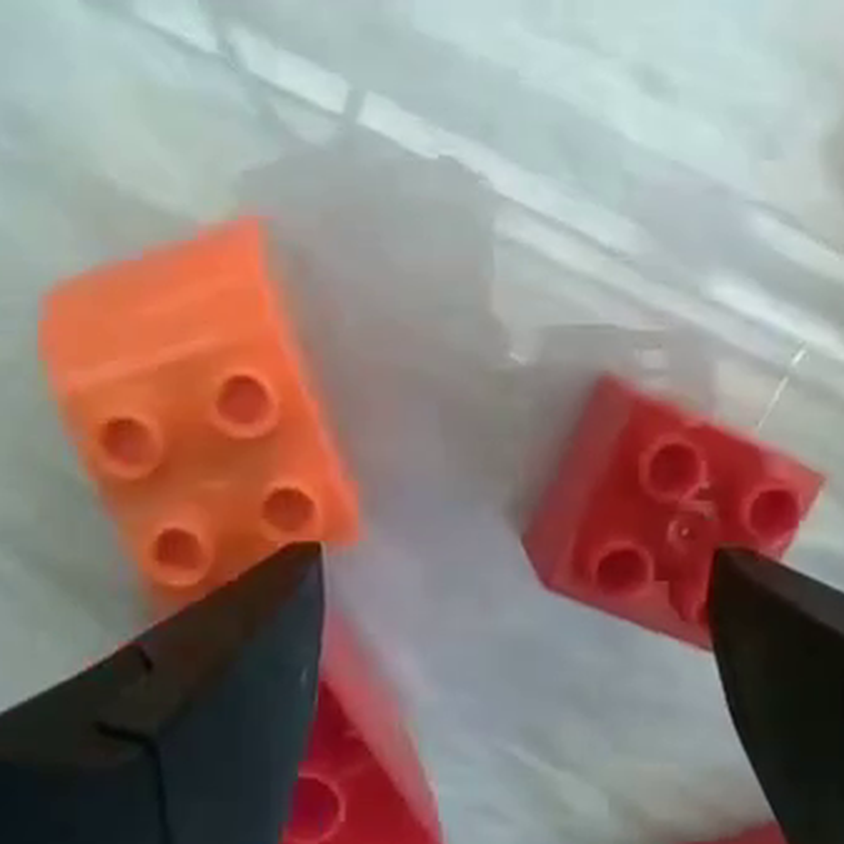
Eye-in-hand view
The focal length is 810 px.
If the orange block @ (x=191, y=411) and the red block @ (x=669, y=489) were packed into a tray keeping their left-to-right order from the photo, which end would the red block @ (x=669, y=489) go in, right or left?
Right.

Suppose the robot spins its wrist half a turn around the camera's viewing axis. Would the red block @ (x=669, y=489) then appear right or left of the orange block @ (x=191, y=411)?
Left.

